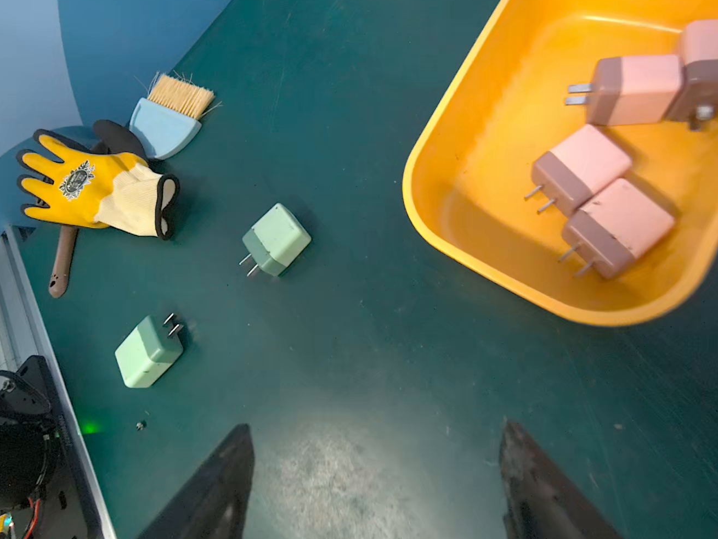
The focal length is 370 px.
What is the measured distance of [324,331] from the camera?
30.5 cm

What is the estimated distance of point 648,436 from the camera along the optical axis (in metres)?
0.214

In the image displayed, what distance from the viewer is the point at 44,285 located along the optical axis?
45.5cm

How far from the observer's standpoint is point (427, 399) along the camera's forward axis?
263 millimetres

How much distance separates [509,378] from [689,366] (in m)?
0.100

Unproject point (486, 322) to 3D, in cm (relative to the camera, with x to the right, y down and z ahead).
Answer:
(9.1, 3.4, 26.3)

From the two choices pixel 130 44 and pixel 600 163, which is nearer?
pixel 600 163

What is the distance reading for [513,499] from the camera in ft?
0.314

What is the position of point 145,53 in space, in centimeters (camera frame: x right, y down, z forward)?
(-28.2, -26.6, 47.6)

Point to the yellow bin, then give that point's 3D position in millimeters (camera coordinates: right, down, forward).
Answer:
(582,0), at (179, -200, 278)

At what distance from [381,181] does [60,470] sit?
377 millimetres

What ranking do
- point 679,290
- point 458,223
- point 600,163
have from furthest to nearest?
point 458,223 → point 600,163 → point 679,290

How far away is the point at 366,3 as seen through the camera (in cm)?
40.1

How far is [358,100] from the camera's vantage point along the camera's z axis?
36.3 cm

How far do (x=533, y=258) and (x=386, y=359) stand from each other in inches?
5.00

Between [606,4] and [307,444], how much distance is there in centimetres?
39.3

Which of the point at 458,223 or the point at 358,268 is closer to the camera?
the point at 458,223

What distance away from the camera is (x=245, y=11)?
1.565 feet
